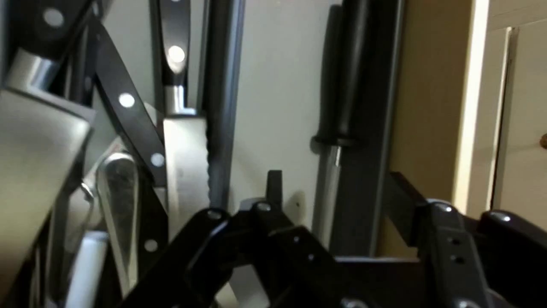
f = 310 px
Operator: Depth estimate for pixel <295, 61>, please. Answer in a sentence.
Robot: The range from the camera to pixel <295, 61> is 23.4 centimeters.
Operator: Let me know the depth of the dark utensil tray at <390, 99>. Answer in a sentence.
Robot: The dark utensil tray at <390, 99> is at a depth of 22.1 centimeters.
Operator: How far does the dark divider at <222, 99> lie from the point of view of this shot? Answer in a sentence.
Robot: Looking through the camera, the dark divider at <222, 99> is about 18.7 centimeters away.
Operator: What's the spatial distance between the dark utensil tray at <390, 99> and pixel <46, 182>? Answer in a sentence.
Robot: The dark utensil tray at <390, 99> and pixel <46, 182> are 21.4 centimeters apart.
Operator: Can you see whether pixel <17, 286> or pixel <324, 118> is farther from the camera? Answer in a sentence.
Robot: Given pixel <17, 286> and pixel <324, 118>, the farther one from the lens is pixel <324, 118>.
